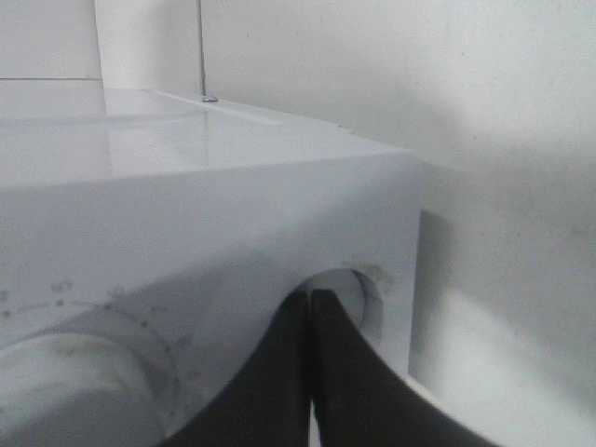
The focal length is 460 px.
The distance from the camera to the surface at <121, 47> is 23.8 inches.
The estimated depth of the surface at <579, 261> from the camera is 4.0 inches.
The surface at <421, 399> appears at a camera distance of 3.0 inches.
Measured from the camera, the round control @ <363, 293> is 4.8 inches away.
Depth comparison of the surface at <148, 31> and the surface at <568, 344>: the farther is the surface at <148, 31>.
The depth of the surface at <367, 185> is 4.2 inches.
The surface at <541, 276> appears at a camera distance of 4.3 inches.
